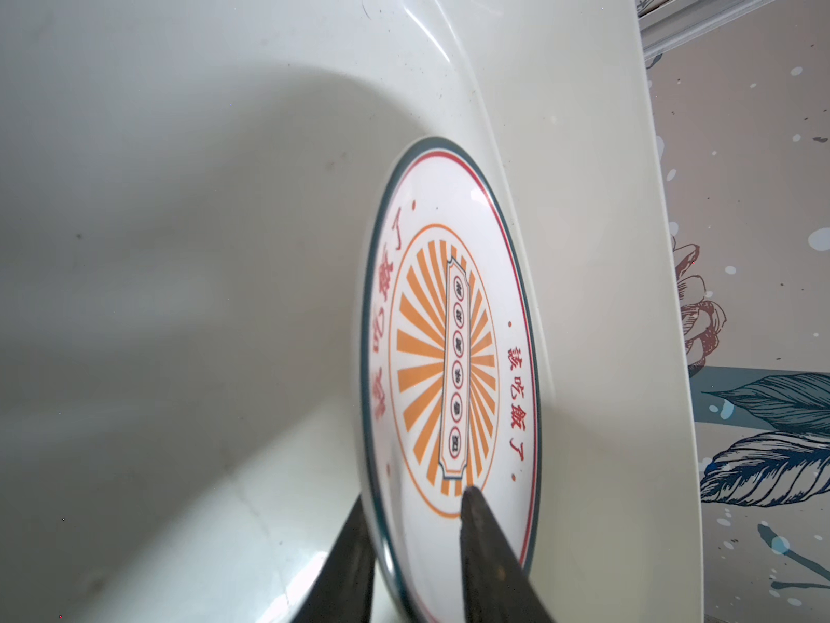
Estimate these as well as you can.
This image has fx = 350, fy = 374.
How far do I need to slide sideways to line up with the orange sunburst plate at (440, 378)? Right: 9 mm.
how much further forward from the jaw tips to the orange sunburst plate at (440, 378) Roughly 41 mm.
